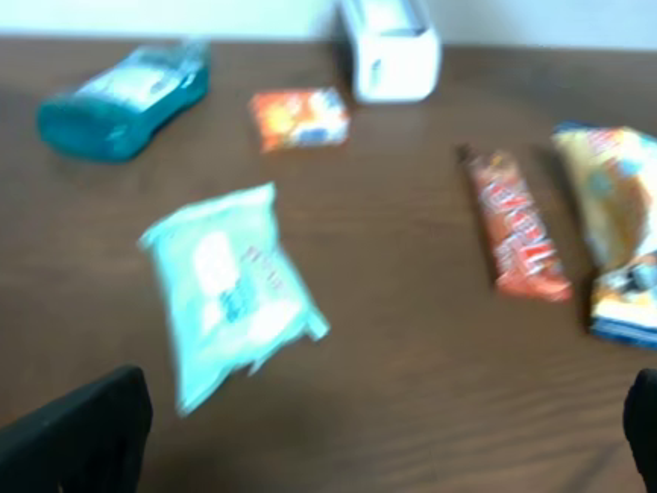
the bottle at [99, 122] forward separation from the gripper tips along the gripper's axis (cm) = 28.2
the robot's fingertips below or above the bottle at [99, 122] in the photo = below
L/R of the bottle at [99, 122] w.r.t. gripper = left
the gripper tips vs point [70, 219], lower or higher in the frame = lower
